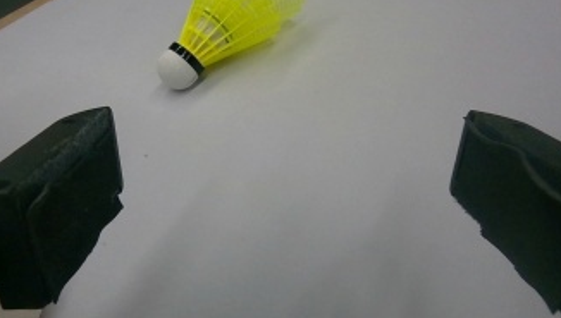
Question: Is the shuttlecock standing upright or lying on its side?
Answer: The shuttlecock is lying on its side.

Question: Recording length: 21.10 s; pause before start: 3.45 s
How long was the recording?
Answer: The recording was 21.10 seconds long.

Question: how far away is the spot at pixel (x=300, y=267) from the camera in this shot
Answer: approx. 6.0in

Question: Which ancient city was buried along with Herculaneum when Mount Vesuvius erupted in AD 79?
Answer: Pompeii

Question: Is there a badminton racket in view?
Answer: No, there is no racket in view.

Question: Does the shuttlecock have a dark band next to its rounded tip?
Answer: Yes, there is a black band next to its rounded tip.

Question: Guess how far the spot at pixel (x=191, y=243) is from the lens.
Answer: approx. 6.5in

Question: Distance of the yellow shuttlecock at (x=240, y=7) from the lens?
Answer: approx. 9.2in

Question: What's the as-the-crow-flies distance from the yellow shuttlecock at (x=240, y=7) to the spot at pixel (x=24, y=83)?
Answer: approx. 7.4in

